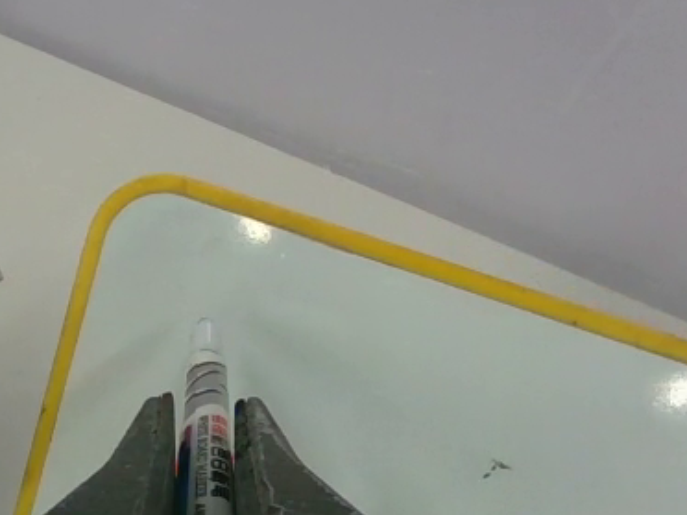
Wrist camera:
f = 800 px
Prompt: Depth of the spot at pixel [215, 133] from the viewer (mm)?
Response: 675 mm

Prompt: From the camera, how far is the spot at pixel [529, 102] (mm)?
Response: 577 mm

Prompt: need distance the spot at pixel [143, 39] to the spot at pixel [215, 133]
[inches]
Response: 4.1 in

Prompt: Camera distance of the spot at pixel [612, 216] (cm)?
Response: 60.1 cm

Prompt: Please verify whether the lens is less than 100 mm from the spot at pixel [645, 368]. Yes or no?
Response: no

